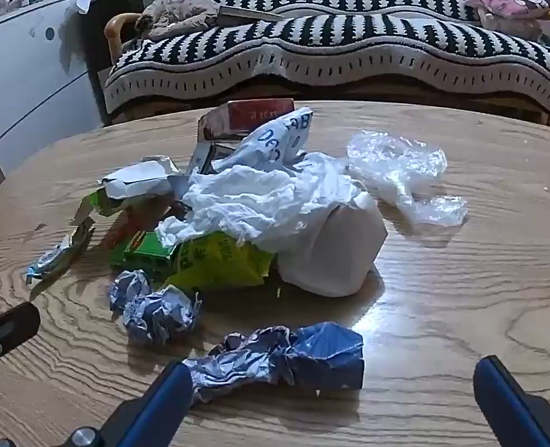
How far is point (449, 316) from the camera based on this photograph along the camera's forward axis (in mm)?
201

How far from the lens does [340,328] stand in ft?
0.566

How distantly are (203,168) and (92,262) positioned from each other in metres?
0.140

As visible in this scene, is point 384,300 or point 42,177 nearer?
point 384,300

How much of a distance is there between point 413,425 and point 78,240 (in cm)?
33.5

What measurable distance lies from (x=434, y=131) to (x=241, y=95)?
784 millimetres

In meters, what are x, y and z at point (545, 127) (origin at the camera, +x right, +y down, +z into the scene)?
(0.413, -0.172, 0.408)

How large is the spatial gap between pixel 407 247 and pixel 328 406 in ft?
0.461

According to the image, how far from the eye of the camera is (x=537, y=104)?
856mm

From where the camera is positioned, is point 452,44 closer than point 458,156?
No

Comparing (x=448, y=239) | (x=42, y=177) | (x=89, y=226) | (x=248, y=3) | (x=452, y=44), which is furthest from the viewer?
(x=248, y=3)

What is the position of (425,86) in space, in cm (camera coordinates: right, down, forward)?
(43.7, -43.5, 93.0)

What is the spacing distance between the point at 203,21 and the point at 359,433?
1350 millimetres

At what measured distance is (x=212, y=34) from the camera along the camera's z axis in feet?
3.434

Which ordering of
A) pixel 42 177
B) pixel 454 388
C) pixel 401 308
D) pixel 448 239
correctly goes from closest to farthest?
pixel 454 388 < pixel 401 308 < pixel 448 239 < pixel 42 177

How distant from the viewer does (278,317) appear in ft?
0.732

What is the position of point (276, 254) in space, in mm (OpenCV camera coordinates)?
(1, 19, 209)

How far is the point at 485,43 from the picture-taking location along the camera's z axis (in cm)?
82.2

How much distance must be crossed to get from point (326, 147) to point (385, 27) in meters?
0.788

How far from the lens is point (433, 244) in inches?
9.96

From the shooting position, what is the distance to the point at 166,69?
1036mm

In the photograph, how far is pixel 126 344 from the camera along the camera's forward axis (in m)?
0.224

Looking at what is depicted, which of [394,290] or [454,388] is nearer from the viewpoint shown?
[454,388]
